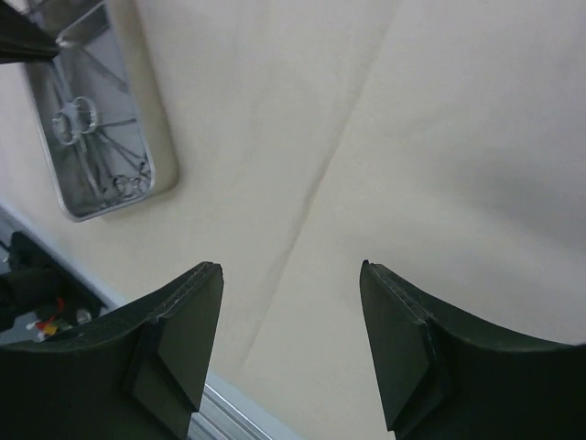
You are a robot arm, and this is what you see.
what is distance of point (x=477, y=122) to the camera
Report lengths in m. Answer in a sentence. Its depth is about 0.255 metres.
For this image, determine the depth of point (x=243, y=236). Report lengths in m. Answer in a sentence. The camera is 0.361 metres from point (x=243, y=236).
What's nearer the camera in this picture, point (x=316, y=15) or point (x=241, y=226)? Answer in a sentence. Point (x=316, y=15) is closer.
